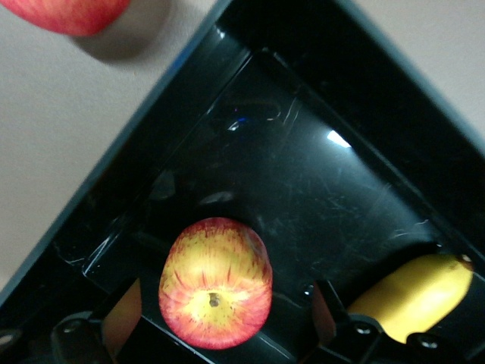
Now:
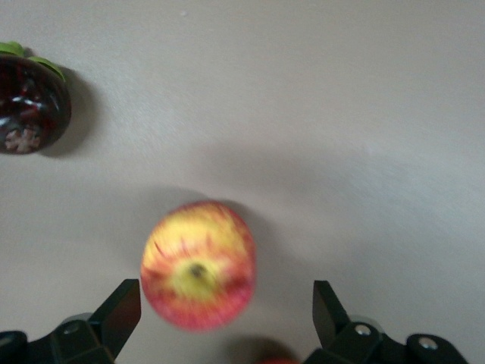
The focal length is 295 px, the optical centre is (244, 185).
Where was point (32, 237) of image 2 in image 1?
out of view
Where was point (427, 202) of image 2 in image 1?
out of view
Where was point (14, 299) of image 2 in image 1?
out of view
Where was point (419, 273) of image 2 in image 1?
out of view
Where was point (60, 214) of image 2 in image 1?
out of view
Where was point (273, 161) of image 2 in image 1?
out of view
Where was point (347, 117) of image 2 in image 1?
out of view
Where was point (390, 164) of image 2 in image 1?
out of view
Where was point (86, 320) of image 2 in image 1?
on the gripper
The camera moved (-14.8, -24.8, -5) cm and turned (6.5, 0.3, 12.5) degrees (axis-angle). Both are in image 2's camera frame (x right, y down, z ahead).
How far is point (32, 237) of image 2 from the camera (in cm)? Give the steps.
In image 1: out of view, so can't triangulate
Depth ≈ 21.9 cm
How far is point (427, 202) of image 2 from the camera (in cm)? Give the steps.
In image 1: out of view, so can't triangulate
Depth ≈ 22.6 cm
